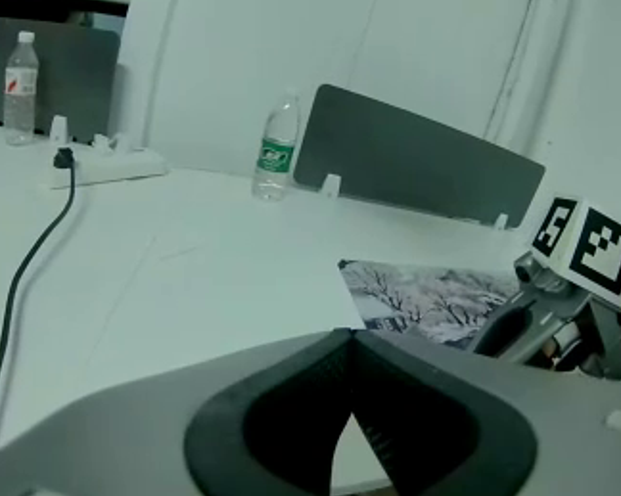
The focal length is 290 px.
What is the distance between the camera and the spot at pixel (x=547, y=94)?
0.714 m.
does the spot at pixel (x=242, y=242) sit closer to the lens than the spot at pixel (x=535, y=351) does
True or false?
False.
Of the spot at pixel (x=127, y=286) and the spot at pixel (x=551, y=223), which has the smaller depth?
The spot at pixel (x=551, y=223).
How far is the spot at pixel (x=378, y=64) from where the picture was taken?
0.640 m.
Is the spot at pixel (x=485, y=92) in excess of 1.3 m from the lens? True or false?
False.
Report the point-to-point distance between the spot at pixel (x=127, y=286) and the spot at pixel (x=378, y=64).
0.728 m.
